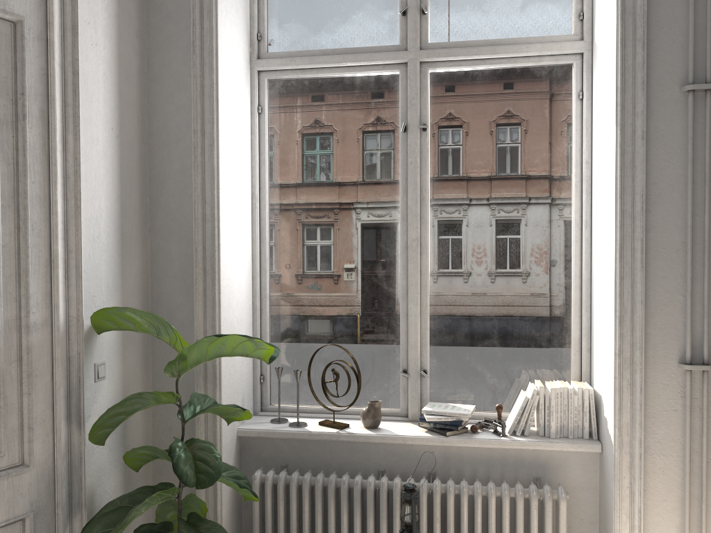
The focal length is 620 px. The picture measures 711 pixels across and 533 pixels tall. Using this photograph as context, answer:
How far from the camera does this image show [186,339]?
297cm

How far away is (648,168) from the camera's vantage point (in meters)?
2.62

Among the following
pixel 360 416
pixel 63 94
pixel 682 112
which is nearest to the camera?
pixel 63 94

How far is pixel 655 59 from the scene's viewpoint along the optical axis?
8.53 ft

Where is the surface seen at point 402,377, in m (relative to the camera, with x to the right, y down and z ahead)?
(0.25, 0.57, 3.30)

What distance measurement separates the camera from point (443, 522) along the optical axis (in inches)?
121

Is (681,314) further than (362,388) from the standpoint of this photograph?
No

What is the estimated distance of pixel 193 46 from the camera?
9.46 ft

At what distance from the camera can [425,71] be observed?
3238 millimetres

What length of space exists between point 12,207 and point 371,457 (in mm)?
1978

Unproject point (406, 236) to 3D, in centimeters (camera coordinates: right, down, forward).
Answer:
(27, -19, 328)

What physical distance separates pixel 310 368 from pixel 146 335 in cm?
86

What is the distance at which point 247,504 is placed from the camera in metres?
3.23

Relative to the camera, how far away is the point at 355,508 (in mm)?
2948

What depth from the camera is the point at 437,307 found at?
328 centimetres

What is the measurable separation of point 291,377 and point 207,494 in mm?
756

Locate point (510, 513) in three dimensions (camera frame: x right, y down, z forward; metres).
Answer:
(0.76, 1.19, 3.01)

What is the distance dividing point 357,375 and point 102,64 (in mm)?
1834

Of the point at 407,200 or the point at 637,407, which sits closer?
the point at 637,407

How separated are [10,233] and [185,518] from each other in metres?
1.40

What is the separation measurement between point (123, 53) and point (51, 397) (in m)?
1.53

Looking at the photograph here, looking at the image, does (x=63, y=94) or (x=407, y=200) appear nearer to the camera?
(x=63, y=94)

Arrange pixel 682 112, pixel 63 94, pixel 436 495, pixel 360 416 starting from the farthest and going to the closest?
pixel 360 416
pixel 436 495
pixel 682 112
pixel 63 94
